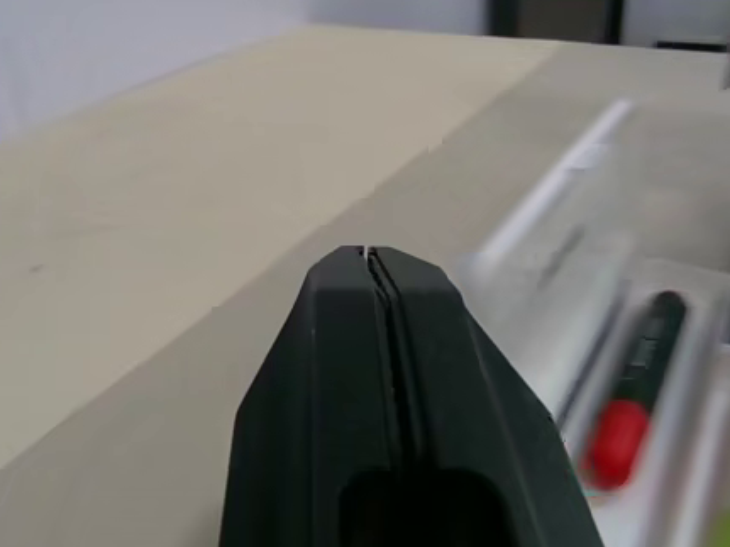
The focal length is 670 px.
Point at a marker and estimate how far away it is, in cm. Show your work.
Location: (627, 415)
Edges: (617, 383), (657, 397)
Size in pixels = √((657 - 617)² + (397 - 383)²) = 42 px
Actual size ≈ 1.7 cm
Depth = focal length × actual size / size in pixels = 670 × 1.7 / 42 = 27.1 cm
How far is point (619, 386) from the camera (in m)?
0.27
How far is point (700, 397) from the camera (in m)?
0.28
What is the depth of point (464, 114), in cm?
63.6
